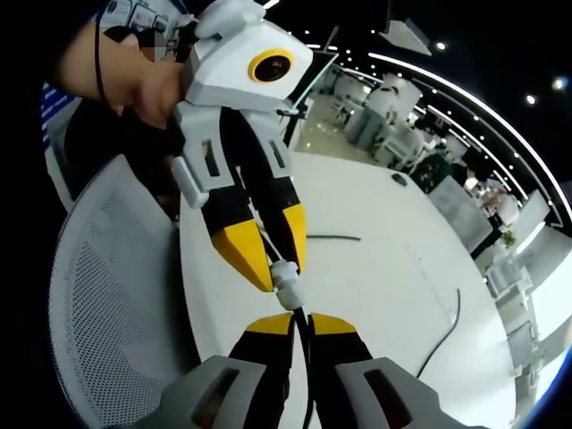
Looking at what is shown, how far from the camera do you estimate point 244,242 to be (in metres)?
0.10

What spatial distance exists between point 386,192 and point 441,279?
16.09 inches

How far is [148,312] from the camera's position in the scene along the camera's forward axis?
185 mm

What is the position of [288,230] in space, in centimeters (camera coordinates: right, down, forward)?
(-0.4, 0.5, 12.9)

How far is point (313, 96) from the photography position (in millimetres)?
4483

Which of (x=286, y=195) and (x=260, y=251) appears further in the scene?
(x=286, y=195)

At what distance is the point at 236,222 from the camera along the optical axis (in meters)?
0.10

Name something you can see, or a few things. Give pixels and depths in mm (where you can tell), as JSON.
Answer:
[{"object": "gland", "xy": [286, 281], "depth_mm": 115}, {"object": "black cable", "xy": [304, 353]}]

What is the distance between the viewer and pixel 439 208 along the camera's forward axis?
86.8cm

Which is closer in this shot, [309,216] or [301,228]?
[301,228]

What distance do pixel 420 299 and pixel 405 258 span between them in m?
0.13

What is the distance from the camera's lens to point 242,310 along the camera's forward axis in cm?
25.3

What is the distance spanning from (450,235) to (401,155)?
7.377 ft

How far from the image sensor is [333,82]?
4418mm

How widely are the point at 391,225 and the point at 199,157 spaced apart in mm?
589

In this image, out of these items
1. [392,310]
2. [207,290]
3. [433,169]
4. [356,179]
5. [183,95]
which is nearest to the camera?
[183,95]

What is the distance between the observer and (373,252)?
17.11 inches

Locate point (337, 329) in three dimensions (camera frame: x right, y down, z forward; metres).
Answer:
(0.021, 0.052, 0.080)
